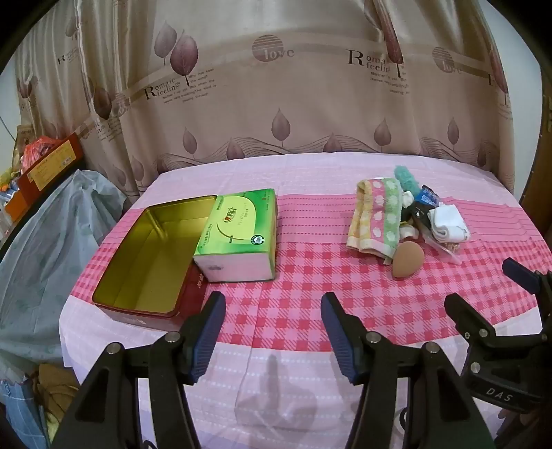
Operator: Tell me how far it is between the spot at <96, 289> and the empty tin at <151, 252>. Measure in cm. Tell me briefly.
Robot: Estimated: 15.2 cm.
Operator: distance from camera to the empty tin at <151, 252>? Measure in cm. Tell me briefly.
Robot: 37.5 cm, roughly.
Operator: What is the distance between the camera and the spot at <415, 112>? Measure in cm. Tell me briefly.
Robot: Somewhere near 39.4 cm.
